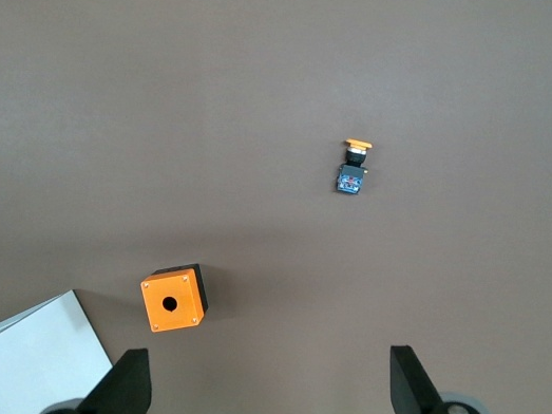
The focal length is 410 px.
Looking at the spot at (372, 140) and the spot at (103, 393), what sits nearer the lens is the spot at (103, 393).
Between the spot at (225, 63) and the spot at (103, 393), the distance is 55.5 centimetres.
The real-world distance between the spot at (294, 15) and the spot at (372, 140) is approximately 21.5 centimetres.
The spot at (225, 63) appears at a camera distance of 60.7 centimetres.
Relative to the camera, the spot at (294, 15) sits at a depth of 59.0 centimetres.
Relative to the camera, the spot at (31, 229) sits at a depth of 66.3 centimetres.
